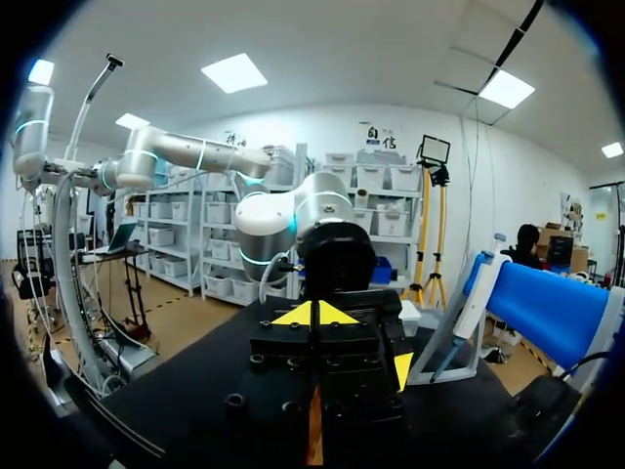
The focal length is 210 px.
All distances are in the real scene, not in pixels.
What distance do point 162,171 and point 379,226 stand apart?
3.448 meters

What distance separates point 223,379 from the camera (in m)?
0.278

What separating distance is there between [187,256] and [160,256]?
3.142 feet

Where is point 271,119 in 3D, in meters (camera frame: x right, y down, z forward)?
(-0.621, -1.513, 2.548)

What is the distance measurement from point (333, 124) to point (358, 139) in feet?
1.256

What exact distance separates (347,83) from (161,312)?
3.266 m

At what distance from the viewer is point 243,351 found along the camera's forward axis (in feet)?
1.267

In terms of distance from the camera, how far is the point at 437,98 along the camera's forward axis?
1805mm

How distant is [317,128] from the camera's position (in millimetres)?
2413

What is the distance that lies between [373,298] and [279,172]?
6.467ft

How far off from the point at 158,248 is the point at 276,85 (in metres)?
2.759

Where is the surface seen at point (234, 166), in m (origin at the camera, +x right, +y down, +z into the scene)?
(-0.255, -0.193, 0.590)

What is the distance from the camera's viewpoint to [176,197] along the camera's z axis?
280.8 centimetres

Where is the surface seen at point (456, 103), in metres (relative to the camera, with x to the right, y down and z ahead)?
(1.738, -1.553, 1.758)

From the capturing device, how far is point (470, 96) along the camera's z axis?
152.0 centimetres

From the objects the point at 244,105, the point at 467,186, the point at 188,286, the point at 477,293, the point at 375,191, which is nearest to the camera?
the point at 477,293

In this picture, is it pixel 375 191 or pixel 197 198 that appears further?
pixel 197 198

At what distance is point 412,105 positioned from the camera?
6.902ft

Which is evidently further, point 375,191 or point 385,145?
point 385,145

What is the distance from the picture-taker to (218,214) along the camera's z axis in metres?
2.128

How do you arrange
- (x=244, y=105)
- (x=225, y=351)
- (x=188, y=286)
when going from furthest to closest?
(x=244, y=105) > (x=188, y=286) > (x=225, y=351)

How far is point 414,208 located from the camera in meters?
2.050
